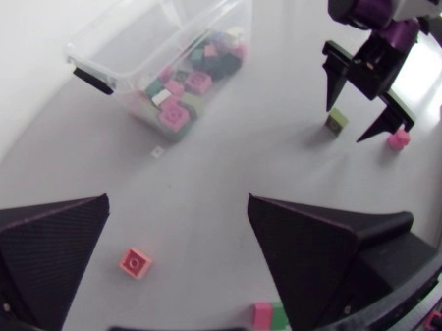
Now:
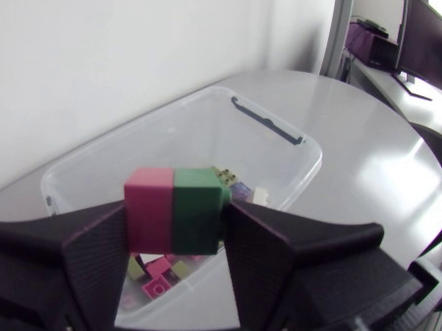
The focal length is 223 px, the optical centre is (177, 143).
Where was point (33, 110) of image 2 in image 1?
[39, 46]
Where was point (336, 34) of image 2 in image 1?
out of view
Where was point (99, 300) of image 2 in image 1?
on the gripper
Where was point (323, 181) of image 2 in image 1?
[296, 28]
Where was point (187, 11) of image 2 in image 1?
out of view
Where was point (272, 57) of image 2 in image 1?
out of view
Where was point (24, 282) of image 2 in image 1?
on the gripper
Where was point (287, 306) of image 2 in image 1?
on the gripper
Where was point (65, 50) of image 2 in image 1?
out of view
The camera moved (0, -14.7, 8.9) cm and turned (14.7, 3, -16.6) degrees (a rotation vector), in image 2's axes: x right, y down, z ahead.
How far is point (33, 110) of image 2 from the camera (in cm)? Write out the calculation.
Match in image 1: (39, 46)
Lens distortion: too large to triangulate
Depth ≈ 39.7 cm
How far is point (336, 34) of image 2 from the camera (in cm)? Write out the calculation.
Match in image 1: out of view, so can't triangulate
Depth ≈ 62.1 cm
